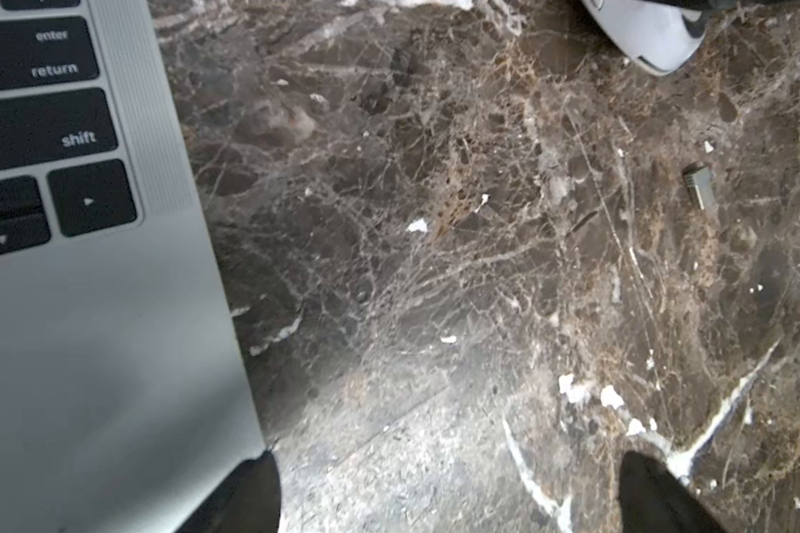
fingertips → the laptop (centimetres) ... 10.6
